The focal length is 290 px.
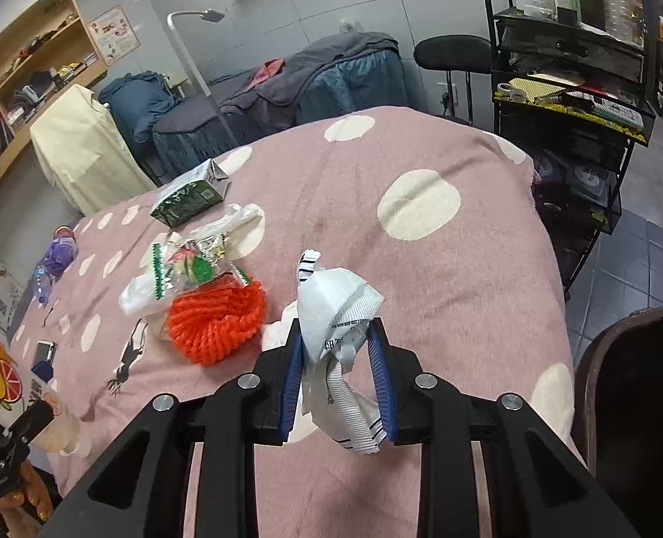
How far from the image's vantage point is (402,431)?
67 millimetres

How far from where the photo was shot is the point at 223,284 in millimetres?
225

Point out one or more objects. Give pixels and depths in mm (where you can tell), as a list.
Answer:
- green drink carton (187, 195): 337 mm
- crumpled white wrapper (337, 309): 113 mm
- dark grey blanket (337, 60): 697 mm
- orange net bag (218, 323)
- dark brown bin (640, 398)
- purple-labelled plastic bottle (54, 259)

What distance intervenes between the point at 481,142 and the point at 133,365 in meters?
0.429

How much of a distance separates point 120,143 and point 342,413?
167.4cm

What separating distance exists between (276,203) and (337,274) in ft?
0.658

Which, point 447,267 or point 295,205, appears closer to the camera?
point 447,267

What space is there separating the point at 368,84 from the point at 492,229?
80.4 centimetres

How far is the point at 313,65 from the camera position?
0.683 metres

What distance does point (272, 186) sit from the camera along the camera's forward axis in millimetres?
323

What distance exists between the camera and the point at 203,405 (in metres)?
0.075

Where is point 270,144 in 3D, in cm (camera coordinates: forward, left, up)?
(40.3, 9.4, 18.9)

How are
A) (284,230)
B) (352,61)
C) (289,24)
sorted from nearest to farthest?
(284,230) → (352,61) → (289,24)

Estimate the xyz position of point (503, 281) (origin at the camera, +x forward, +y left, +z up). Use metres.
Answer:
(0.161, -0.110, -0.009)

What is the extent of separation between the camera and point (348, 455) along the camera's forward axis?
0.461 feet

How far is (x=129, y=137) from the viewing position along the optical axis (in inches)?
63.09

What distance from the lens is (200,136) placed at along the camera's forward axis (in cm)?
107.2

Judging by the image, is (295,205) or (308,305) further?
(295,205)
